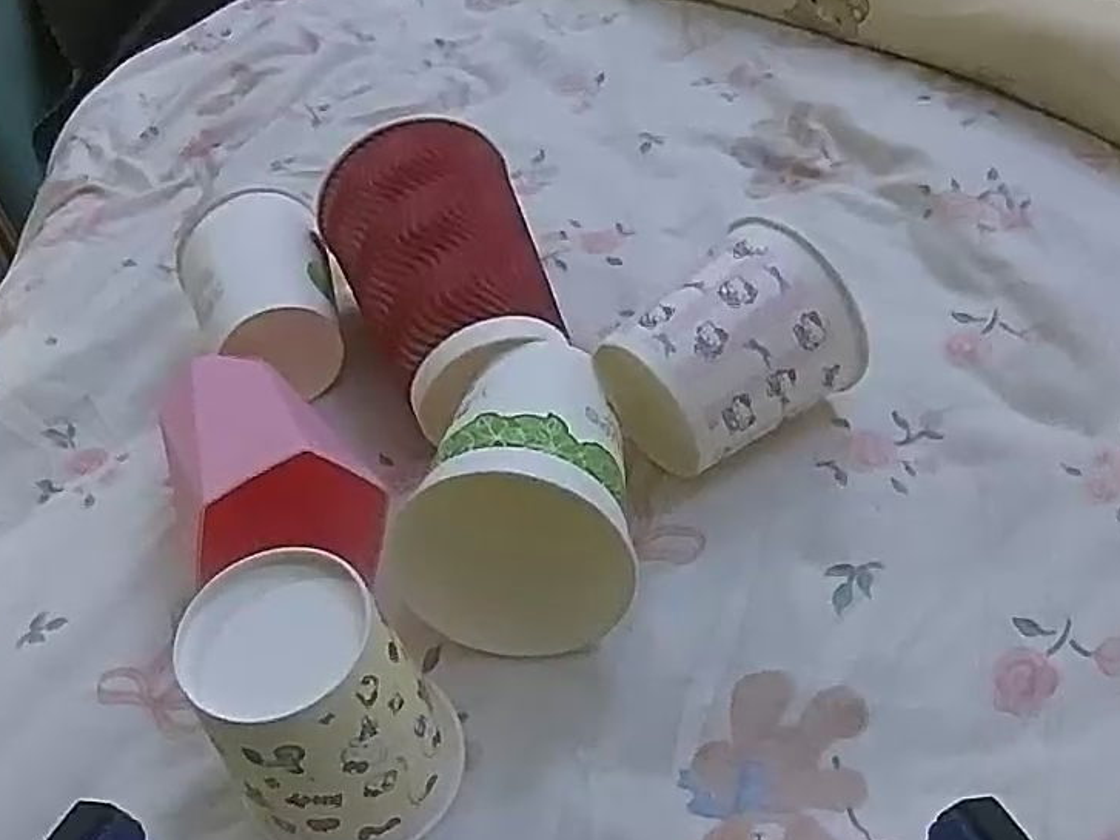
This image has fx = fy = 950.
Operator: Find the dark red ribbed cup near column 422, row 227 in the image. Is the pink-print cup near column 757, row 338 to the right or left of it?
[A] right
[B] left
Robot: [A] right
Operator: Given that the pink-print cup near column 757, row 338 won't move, must the cream patterned cup near column 311, row 700 go left or right to reach it?
[A] right
[B] left
Robot: [A] right
Operator: Compared to the white cup near column 251, row 255, does the pink-print cup near column 757, row 338 lie to the left or the right in this wrist-camera image?
[A] left
[B] right
Robot: [B] right
Operator: In this photo, which way must the cream patterned cup near column 311, row 700 travel vertically to reach the white cup near column 251, row 255: up or down?
[A] down
[B] up
Robot: [B] up
Operator: Measured from the pink-print cup near column 757, row 338, is the cream patterned cup near column 311, row 700 up or down in the camera frame?
[A] down
[B] up
Robot: [A] down
Operator: Depth from the camera, the white cup near column 251, row 255 as reference: is the cream patterned cup near column 311, row 700 farther or closer?
[A] closer
[B] farther
Robot: [A] closer
Operator: Vertically in the frame, which direction is the cream patterned cup near column 311, row 700 from the dark red ribbed cup near column 422, row 227: down or up?
[A] up
[B] down
Robot: [B] down
